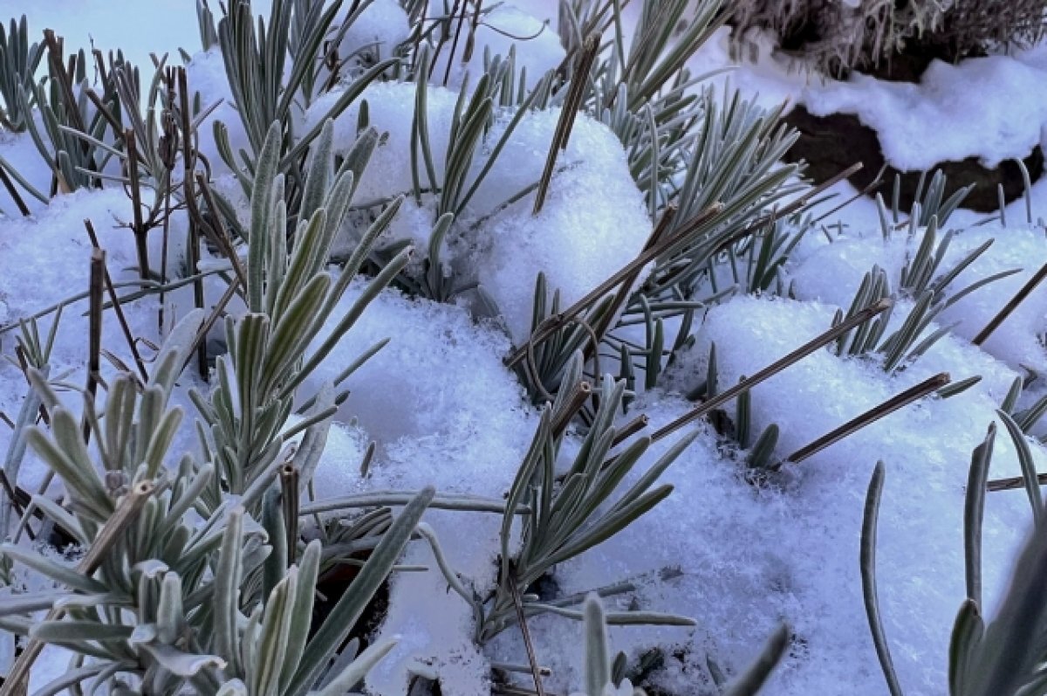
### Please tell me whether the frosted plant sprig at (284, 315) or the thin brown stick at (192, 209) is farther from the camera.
The thin brown stick.

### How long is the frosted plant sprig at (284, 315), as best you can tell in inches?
About 3.7 inches.

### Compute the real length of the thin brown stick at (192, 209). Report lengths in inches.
About 3.9 inches.

